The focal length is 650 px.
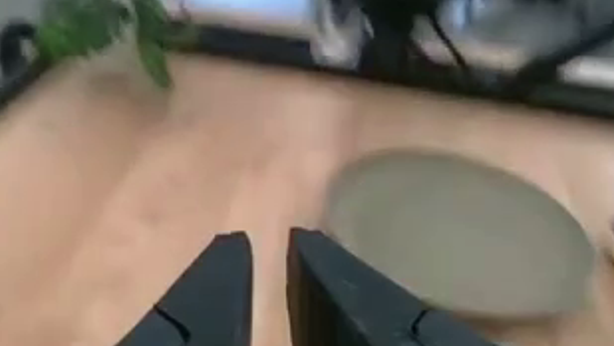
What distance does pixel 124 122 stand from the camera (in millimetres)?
590

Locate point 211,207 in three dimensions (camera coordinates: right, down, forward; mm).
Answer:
(-76, 27, 504)

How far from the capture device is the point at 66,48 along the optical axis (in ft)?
1.987

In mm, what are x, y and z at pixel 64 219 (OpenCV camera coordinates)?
(-182, 35, 464)

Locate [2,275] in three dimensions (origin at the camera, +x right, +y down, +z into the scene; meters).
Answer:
(-0.203, 0.069, 0.408)

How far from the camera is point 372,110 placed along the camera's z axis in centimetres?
68.0

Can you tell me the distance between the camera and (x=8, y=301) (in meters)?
0.390

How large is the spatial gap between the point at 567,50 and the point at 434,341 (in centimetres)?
72.2

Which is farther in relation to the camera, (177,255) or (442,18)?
(442,18)

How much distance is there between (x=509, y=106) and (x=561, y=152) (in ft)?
0.298

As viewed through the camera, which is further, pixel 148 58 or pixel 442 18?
pixel 442 18

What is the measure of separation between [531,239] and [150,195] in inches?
11.55

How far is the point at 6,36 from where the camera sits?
2.196 ft

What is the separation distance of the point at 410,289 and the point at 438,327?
15.27 inches

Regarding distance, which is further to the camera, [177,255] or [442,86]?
[442,86]

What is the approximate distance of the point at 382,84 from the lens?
2.410 ft

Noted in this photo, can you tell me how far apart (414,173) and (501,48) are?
303mm

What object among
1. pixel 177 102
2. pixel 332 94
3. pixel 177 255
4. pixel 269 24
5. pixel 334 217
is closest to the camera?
pixel 177 255

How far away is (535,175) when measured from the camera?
2.033 ft

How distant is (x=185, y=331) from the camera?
0.069 metres

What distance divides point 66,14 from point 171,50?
155 mm

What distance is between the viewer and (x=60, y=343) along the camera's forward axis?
37.3cm

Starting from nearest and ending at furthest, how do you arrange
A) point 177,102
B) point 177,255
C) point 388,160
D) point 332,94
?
1. point 177,255
2. point 388,160
3. point 177,102
4. point 332,94
